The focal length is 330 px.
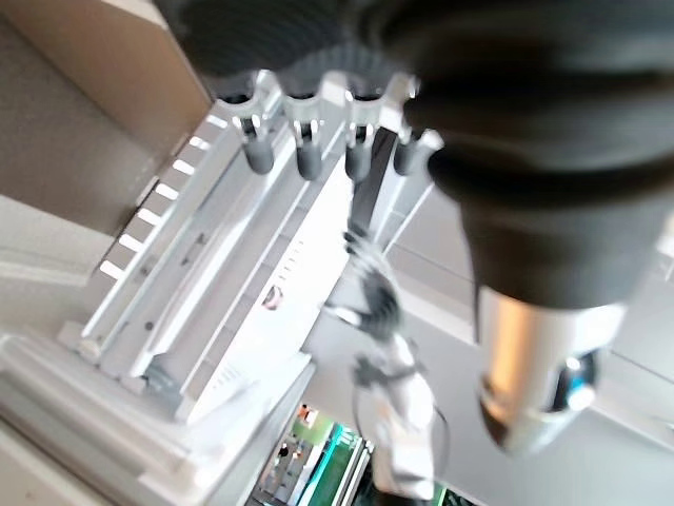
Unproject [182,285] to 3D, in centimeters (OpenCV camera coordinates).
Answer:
(-14.0, 1.2, 28.7)

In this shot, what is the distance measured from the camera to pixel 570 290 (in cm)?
7.1

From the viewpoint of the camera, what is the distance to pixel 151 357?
272 mm

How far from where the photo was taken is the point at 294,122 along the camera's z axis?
0.528 feet

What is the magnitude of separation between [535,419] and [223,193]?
0.306m

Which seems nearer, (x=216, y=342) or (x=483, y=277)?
(x=483, y=277)

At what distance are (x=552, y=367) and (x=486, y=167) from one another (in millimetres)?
61

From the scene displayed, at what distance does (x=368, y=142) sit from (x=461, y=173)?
0.394 ft

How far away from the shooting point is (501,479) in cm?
90.2

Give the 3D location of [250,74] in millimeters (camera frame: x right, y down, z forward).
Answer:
(-24, -51, 86)

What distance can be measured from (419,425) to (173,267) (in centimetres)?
30.1

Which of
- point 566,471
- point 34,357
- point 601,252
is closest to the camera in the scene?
point 601,252

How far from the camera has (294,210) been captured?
1.033 feet

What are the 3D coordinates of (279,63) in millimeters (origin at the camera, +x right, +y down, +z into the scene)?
(-15, -48, 77)

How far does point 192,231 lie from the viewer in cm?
30.7

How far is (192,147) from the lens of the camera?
1.091 feet

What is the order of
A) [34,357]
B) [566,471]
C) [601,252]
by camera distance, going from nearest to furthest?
[601,252]
[34,357]
[566,471]

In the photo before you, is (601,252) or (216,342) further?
(216,342)

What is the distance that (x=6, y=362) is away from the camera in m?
0.230

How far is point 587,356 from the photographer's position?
0.087 metres

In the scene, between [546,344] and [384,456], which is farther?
[384,456]

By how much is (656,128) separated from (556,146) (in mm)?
14

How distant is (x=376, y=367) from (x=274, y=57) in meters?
0.364
